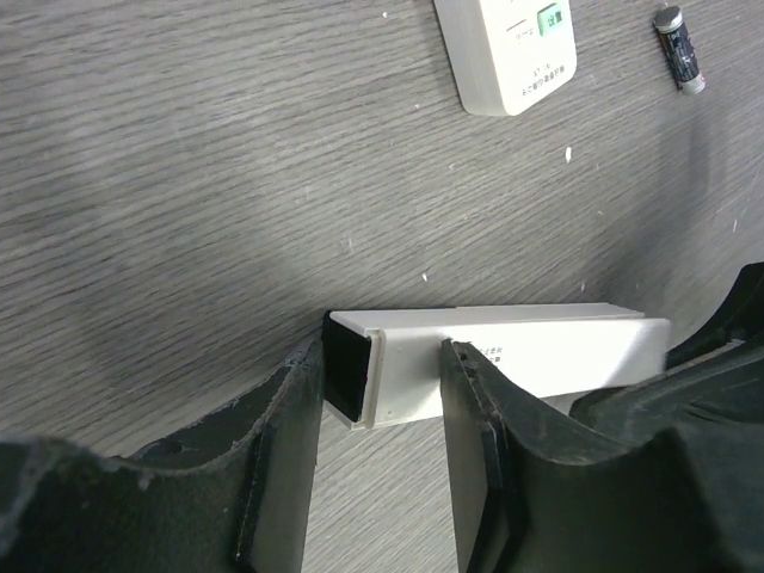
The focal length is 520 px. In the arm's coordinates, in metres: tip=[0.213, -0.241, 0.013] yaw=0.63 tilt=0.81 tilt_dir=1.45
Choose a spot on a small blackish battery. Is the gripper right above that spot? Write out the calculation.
Small blackish battery: pixel (670, 23)
Spot straight below the gripper: (386, 351)
Error right in the picture: about 0.149 m
Error up in the picture: about 0.102 m
Picture right, in the arm's axes = (cos(yaw), sin(yaw)) = (cos(0.63), sin(0.63)) = (0.808, 0.589)
Picture up, in the arm's axes = (-sin(yaw), cos(yaw)) = (-0.589, 0.808)
Move = error right * picture right + error up * picture up = 0.149 * (0.808, 0.589) + 0.102 * (-0.589, 0.808) = (0.060, 0.170) m
Goal = tip + move = (0.213, -0.241) + (0.060, 0.170) = (0.273, -0.071) m
Distance to move = sqrt(0.060^2 + 0.170^2) = 0.180 m
Lined up (within 0.02 m)? 0.180 >= 0.02, so no
